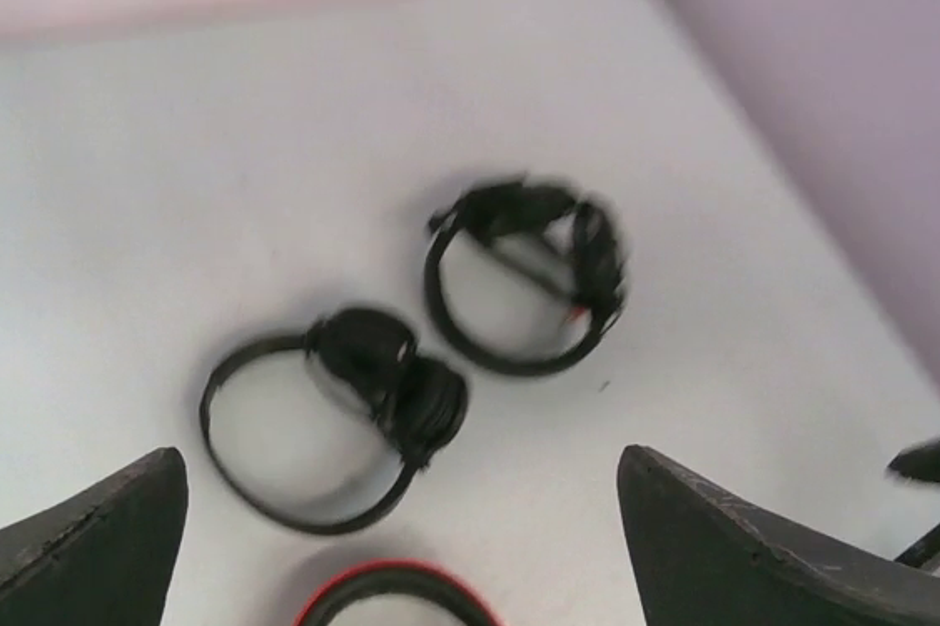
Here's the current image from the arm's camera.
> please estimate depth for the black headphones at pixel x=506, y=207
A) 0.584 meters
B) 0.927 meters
A)
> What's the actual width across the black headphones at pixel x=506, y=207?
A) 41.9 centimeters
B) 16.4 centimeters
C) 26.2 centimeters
B)
